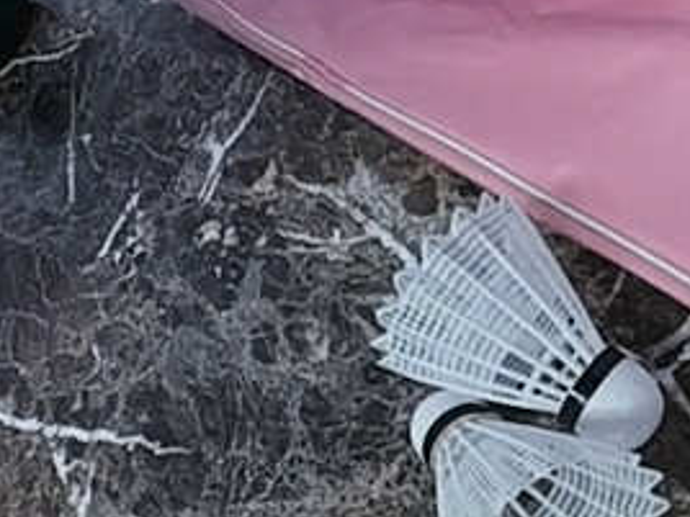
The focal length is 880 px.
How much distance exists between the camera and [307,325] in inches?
13.26

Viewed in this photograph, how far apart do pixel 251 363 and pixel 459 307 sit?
0.130 m

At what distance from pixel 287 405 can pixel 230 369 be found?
37mm

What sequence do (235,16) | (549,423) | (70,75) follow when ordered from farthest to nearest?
(70,75) > (235,16) > (549,423)

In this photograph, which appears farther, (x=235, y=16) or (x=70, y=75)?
(x=70, y=75)

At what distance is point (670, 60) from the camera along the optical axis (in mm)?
266

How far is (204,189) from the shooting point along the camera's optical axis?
40.7 cm

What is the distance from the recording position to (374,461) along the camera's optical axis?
0.296m

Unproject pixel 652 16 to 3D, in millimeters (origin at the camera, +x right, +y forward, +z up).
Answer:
(103, 278, 82)

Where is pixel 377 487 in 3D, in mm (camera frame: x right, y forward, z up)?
(10, 291, -77)

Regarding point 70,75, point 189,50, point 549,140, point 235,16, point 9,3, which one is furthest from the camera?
point 9,3

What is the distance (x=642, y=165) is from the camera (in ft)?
0.845

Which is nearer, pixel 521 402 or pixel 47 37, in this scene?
pixel 521 402

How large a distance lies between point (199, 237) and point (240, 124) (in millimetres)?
57

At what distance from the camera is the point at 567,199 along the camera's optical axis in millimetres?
269

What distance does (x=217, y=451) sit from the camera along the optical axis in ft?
1.119

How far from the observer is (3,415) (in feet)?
1.442

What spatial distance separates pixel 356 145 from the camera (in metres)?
0.358

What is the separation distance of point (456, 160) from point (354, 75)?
68mm

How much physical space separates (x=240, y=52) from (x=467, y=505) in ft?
0.941

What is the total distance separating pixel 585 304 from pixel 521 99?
0.075 m

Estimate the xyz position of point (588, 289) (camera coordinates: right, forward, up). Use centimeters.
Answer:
(7.7, 27.2, -1.0)

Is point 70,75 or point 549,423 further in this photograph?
point 70,75
